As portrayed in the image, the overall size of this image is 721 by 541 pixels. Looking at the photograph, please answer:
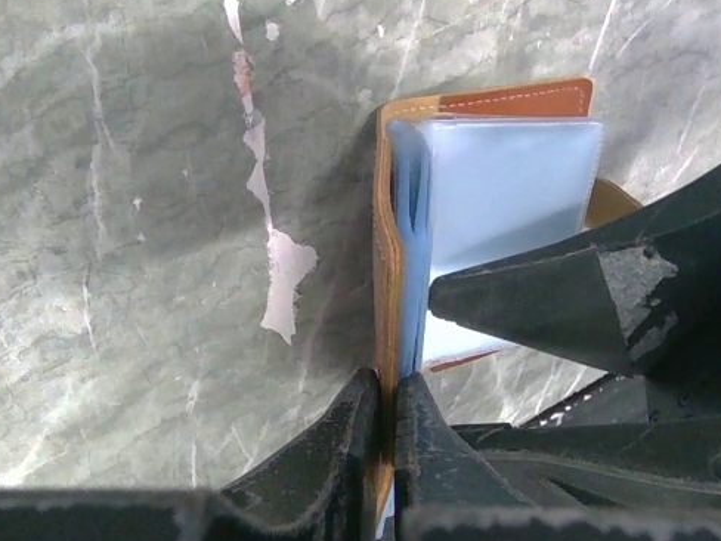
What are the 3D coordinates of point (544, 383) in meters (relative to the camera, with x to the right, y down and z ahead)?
(0.089, 0.054, 0.298)

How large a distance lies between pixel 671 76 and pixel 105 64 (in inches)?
8.15

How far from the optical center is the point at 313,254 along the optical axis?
0.19 metres

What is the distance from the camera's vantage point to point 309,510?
0.229ft

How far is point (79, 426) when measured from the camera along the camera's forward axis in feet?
0.58

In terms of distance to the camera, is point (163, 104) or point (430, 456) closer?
point (430, 456)

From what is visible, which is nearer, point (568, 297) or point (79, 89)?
point (79, 89)

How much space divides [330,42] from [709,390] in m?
0.14

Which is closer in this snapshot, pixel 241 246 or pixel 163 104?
pixel 163 104

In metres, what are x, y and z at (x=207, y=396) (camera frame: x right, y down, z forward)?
(-0.046, 0.039, 0.197)

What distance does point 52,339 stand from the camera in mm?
164

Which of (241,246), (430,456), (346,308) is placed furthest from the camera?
(346,308)

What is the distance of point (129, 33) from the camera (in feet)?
0.47

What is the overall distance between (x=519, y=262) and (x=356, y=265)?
5.3 centimetres

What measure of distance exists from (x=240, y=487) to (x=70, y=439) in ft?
0.38

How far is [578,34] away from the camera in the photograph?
0.21m

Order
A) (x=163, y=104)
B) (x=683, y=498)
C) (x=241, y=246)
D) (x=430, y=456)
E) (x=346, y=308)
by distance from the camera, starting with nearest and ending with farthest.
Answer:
(x=430, y=456) → (x=683, y=498) → (x=163, y=104) → (x=241, y=246) → (x=346, y=308)

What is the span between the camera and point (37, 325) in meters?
0.16

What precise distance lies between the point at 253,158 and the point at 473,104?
0.237 feet

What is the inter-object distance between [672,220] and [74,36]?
14.7 centimetres

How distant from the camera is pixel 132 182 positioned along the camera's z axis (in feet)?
0.52

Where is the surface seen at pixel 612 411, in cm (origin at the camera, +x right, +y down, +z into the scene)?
(14.5, 8.1, 35.2)

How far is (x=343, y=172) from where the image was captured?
7.33 inches
